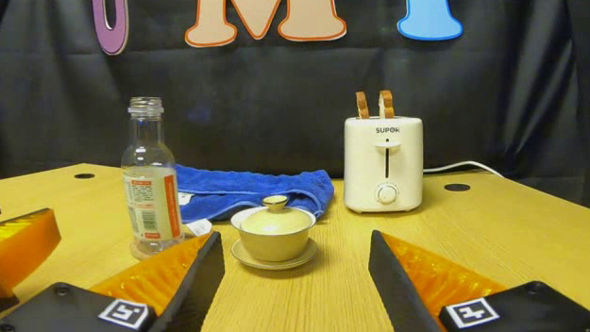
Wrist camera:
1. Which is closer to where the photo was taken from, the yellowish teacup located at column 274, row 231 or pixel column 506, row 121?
The yellowish teacup located at column 274, row 231
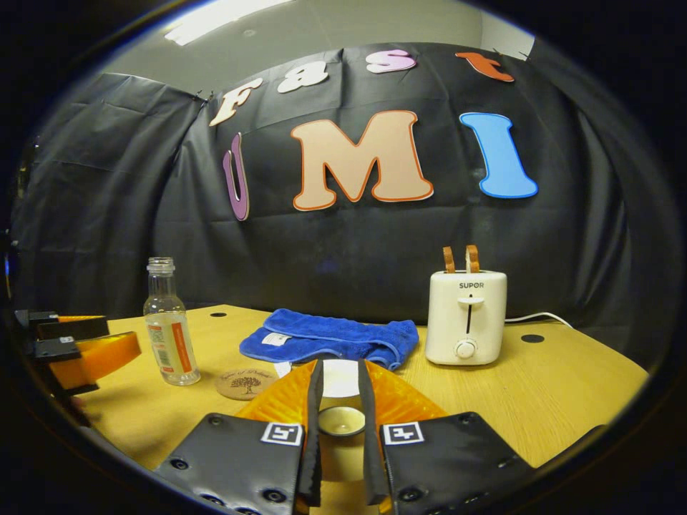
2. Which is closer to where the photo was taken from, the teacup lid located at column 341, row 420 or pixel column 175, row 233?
The teacup lid located at column 341, row 420
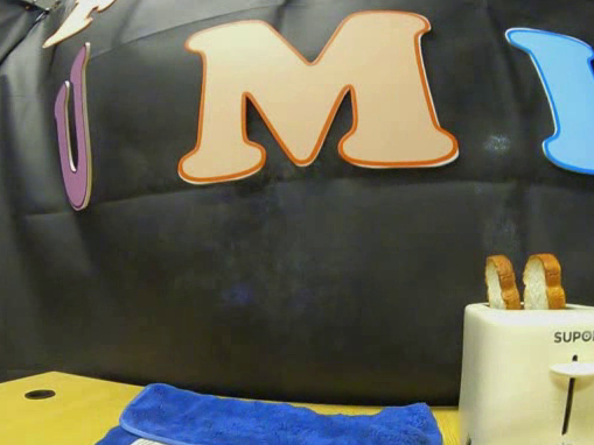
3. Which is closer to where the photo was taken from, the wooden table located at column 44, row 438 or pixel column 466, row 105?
The wooden table located at column 44, row 438
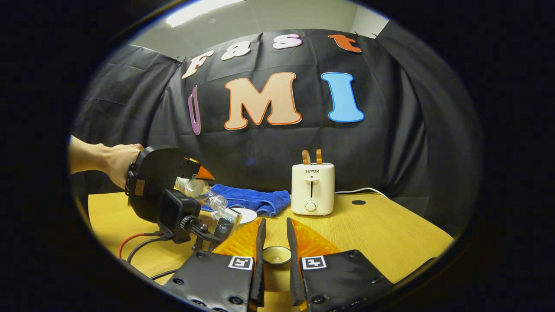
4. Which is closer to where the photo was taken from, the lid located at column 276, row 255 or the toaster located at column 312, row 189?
The lid
